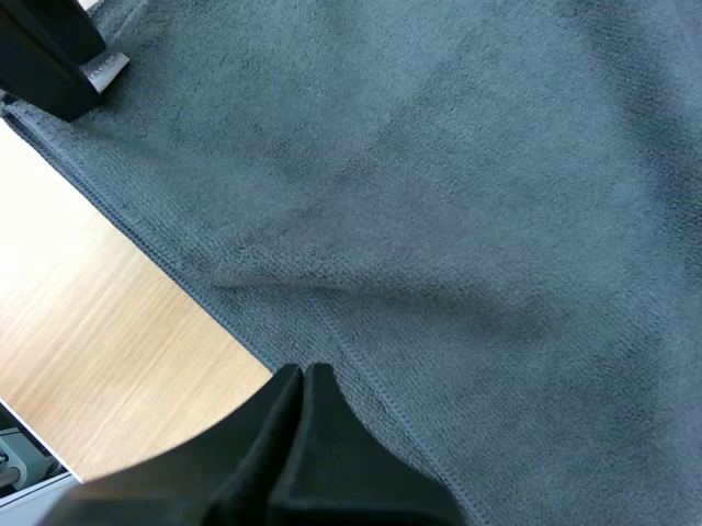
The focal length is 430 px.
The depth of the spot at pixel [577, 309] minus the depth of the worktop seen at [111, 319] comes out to -2.9 cm.
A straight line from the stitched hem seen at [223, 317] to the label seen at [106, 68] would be 15.1 cm long.
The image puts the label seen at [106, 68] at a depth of 22.8 cm.
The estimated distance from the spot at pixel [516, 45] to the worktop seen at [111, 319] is 24.9 cm.
